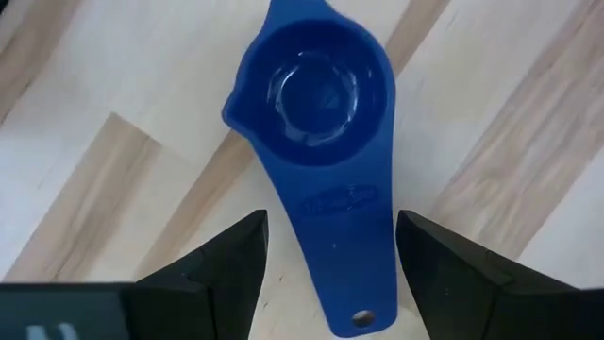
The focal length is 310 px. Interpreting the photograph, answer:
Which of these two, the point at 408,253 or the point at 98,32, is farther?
the point at 98,32

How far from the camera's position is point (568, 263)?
13.5 cm

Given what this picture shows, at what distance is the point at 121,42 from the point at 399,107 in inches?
4.52

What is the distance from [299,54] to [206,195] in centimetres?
6.7

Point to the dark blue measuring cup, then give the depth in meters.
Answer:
(316, 112), 0.118 meters

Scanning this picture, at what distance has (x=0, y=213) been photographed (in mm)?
125

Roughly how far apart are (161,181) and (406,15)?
12.0 cm

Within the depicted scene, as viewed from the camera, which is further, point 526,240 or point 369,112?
point 526,240

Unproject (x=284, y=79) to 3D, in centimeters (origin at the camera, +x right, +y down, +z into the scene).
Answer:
(-0.8, -3.4, 11.5)

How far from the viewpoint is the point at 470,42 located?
0.415 feet

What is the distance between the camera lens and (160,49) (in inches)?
4.82

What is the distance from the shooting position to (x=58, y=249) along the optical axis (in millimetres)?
127

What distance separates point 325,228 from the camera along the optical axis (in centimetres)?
10.8

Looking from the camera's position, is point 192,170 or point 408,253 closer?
point 408,253

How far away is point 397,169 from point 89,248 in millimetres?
133

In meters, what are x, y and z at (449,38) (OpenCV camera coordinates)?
(0.059, -0.055, 0.126)

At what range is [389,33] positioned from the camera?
0.125 meters

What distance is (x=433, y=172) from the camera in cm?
13.0
